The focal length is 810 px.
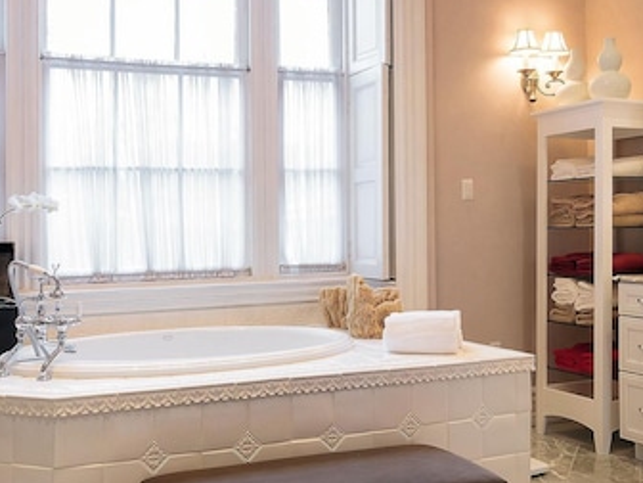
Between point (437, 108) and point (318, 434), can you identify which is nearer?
point (318, 434)

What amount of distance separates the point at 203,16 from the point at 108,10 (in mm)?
453

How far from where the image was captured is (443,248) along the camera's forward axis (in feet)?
13.3

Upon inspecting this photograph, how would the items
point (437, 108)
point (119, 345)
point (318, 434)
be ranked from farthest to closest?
point (437, 108) > point (119, 345) > point (318, 434)

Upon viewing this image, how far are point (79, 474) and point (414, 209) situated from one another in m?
2.13

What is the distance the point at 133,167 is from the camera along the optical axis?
373 cm

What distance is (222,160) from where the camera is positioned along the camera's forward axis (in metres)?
3.91

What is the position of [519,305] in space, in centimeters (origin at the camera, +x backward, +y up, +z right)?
(-424, -34, 104)

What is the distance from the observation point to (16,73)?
11.7ft

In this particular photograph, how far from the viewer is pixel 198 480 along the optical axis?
2265mm

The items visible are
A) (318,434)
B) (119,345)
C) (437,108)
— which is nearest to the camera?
(318,434)

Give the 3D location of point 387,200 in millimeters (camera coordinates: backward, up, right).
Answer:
(-3919, 201, 322)

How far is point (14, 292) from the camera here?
319 centimetres

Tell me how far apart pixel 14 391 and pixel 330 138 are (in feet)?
7.34

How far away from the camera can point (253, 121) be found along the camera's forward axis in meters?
3.96

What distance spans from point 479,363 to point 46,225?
2.00 m

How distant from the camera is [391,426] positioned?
2737 millimetres

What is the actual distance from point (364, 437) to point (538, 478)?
1032 mm

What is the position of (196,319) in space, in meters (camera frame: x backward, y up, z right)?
(-3.77, -0.36, -0.58)

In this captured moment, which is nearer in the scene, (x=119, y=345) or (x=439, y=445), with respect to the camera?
(x=439, y=445)

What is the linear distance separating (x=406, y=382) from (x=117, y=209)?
169cm

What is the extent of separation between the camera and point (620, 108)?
3.74 metres
